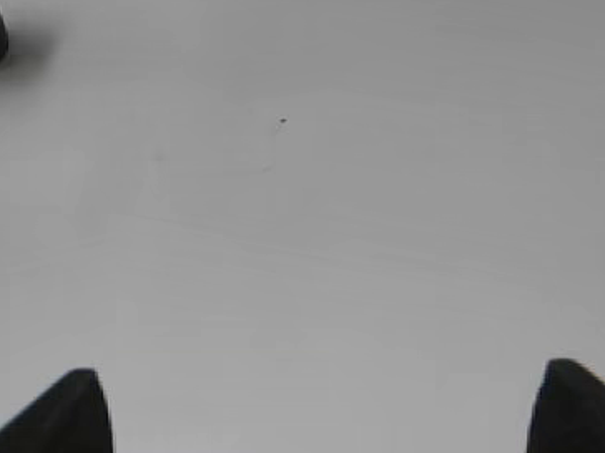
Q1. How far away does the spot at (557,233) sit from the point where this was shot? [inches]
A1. 16.6 in.

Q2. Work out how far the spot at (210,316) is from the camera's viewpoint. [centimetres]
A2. 40.1 cm.

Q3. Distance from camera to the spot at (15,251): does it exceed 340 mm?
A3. Yes.

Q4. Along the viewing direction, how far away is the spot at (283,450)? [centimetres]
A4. 35.2 cm.

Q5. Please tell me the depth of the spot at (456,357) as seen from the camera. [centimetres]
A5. 37.7 cm.

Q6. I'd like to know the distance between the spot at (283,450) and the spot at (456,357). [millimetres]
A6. 92 mm.

